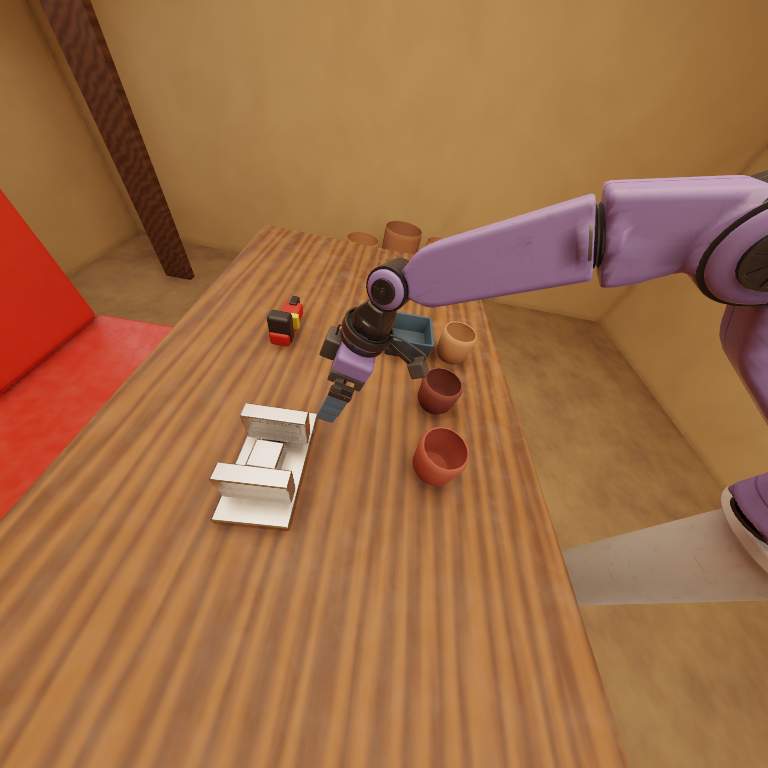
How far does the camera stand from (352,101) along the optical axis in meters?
1.648

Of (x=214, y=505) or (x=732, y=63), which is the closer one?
(x=214, y=505)

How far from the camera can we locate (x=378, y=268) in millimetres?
284

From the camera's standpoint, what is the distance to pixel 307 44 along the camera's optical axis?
58.75 inches

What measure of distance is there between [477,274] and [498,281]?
0.063ft

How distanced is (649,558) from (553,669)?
0.881 ft

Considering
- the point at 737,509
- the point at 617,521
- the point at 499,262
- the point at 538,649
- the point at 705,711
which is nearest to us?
the point at 499,262

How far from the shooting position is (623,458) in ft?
5.460

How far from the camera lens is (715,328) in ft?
5.904

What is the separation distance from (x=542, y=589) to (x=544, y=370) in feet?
6.366

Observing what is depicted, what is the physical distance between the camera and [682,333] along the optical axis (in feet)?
6.504

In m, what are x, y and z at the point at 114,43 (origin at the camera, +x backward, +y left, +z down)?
(-1.528, 1.512, -1.910)

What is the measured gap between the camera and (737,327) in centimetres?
20.6

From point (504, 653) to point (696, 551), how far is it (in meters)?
0.341

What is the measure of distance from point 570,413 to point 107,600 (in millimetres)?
2191

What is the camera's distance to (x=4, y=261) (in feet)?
2.431

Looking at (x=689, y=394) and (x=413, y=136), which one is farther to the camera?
(x=689, y=394)

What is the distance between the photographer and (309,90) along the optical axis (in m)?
1.623

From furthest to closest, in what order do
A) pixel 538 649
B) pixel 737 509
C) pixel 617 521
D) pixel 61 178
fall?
pixel 61 178
pixel 617 521
pixel 538 649
pixel 737 509

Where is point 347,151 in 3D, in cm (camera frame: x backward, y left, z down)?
(-182.8, 24.5, -156.0)

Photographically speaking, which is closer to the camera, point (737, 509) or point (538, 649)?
point (737, 509)

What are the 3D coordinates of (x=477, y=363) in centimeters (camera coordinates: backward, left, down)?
(-79.2, -27.2, -6.0)

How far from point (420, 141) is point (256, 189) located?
3.996 feet
